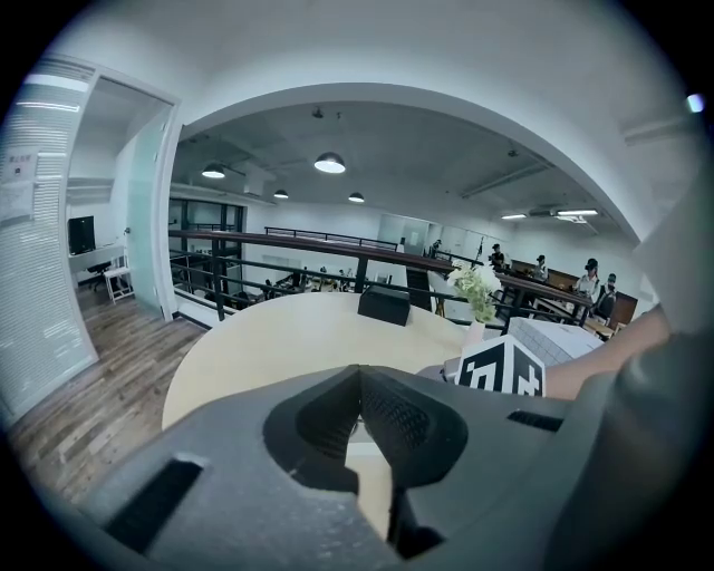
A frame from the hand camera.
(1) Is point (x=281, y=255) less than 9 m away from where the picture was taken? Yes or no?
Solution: Yes.
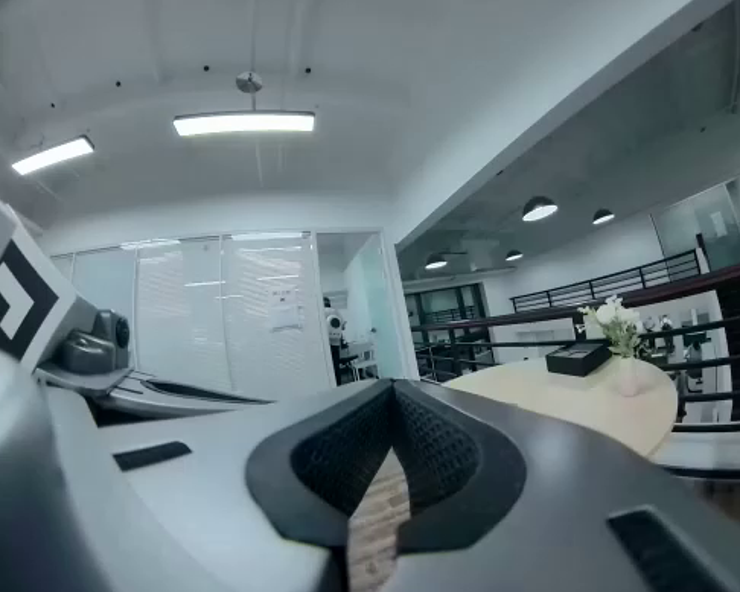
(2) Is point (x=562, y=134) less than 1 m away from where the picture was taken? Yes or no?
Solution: No.
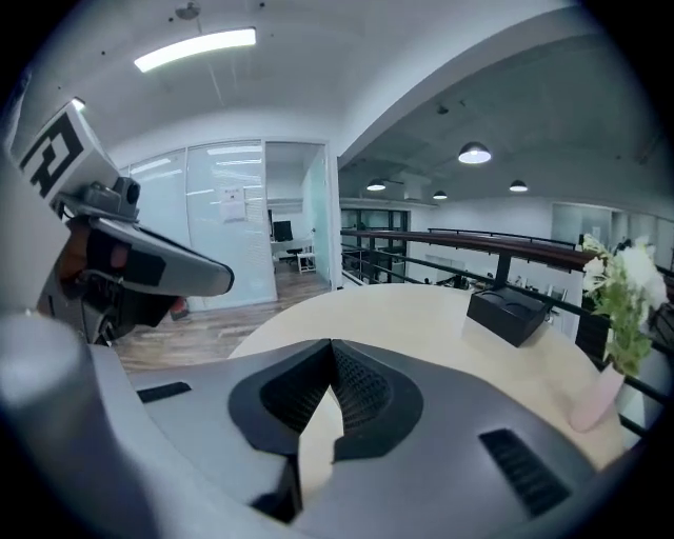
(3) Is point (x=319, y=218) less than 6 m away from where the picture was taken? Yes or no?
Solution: Yes.
